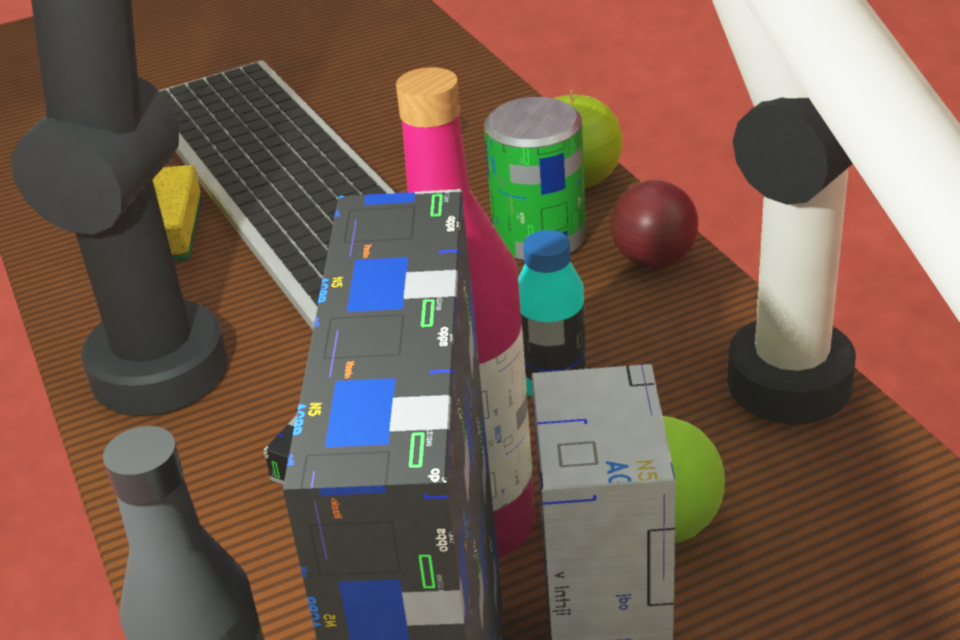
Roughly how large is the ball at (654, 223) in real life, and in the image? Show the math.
Real span: about 6.5 cm
Endpoints: (654, 180), (654, 267)
Span in the image = 267 - 180 = 87 px
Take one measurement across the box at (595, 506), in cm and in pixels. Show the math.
Real span: about 6.1 cm
Endpoints: (541, 510), (674, 501)
Span in the image = sqrt((674 - 541)^2 + (510 - 501)^2) = 133 px
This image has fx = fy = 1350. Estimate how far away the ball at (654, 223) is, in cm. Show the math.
Depth = focal length * real span / span in the image = 1350 * 6.5 / 87 = 100.9 cm
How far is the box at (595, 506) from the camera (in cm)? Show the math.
Depth = focal length * real span / span in the image = 1350 * 6.1 / 133 = 61.9 cm
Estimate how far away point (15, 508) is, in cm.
180.2
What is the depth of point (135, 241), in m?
0.885
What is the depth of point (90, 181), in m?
0.833
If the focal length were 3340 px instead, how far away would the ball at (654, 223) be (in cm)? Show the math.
Depth = focal length * real span / span in the image = 3340 * 6.5 / 87 = 249.5 cm
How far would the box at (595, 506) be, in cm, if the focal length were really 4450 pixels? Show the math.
Depth = focal length * real span / span in the image = 4450 * 6.1 / 133 = 204.1 cm
